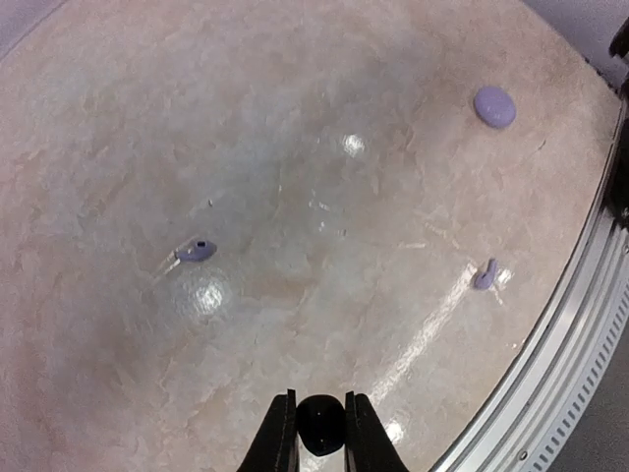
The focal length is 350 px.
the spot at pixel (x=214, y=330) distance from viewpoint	259 mm.
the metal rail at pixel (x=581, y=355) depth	280 mm.
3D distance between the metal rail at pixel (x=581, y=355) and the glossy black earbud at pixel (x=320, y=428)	356 mm.
